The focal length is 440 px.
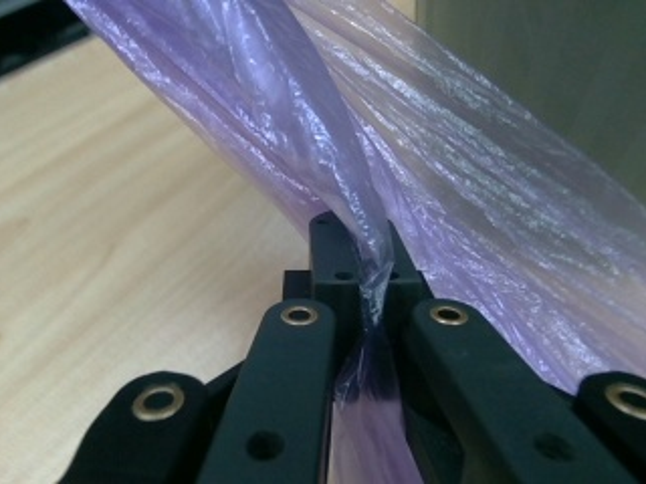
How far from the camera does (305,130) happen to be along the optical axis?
0.110 metres

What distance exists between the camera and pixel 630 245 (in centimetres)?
17.9

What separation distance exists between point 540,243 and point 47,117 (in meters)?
0.334

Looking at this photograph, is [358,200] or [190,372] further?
[190,372]

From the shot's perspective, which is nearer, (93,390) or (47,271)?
(93,390)

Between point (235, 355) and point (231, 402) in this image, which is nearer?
point (231, 402)

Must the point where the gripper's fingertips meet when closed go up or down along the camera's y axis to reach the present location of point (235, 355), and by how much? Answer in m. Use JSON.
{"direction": "down", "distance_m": 0.040}

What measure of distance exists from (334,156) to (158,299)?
0.136 m

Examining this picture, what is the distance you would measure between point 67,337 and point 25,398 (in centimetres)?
2.9

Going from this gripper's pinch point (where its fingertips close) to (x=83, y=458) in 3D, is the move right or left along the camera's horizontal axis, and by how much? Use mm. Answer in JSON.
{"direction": "left", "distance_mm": 34}

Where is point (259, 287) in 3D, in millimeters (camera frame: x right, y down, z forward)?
(-30, 21, 205)

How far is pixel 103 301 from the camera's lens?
20.6 cm

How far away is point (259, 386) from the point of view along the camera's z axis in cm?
5.8

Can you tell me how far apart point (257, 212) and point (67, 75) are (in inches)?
9.68

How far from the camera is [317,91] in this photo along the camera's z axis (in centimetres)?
11.8

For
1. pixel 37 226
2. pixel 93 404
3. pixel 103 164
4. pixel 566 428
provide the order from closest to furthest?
pixel 566 428 < pixel 93 404 < pixel 37 226 < pixel 103 164

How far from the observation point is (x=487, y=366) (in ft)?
0.204

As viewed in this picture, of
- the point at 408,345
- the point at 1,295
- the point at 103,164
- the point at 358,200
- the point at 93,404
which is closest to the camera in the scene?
the point at 408,345

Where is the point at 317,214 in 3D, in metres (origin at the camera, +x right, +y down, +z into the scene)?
(-0.001, -0.007, 0.109)

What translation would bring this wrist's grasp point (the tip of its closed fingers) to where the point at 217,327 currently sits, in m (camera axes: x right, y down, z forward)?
(-0.054, 0.030, 0.079)

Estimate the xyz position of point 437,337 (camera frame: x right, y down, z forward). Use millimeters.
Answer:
(18, 15, 69)

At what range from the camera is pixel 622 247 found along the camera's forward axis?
17.9cm

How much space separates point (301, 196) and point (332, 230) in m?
0.015

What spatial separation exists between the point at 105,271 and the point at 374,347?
0.178 metres

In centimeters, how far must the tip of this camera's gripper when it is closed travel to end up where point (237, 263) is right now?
11.3

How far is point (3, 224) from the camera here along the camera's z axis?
0.244 m

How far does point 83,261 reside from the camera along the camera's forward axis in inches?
8.76
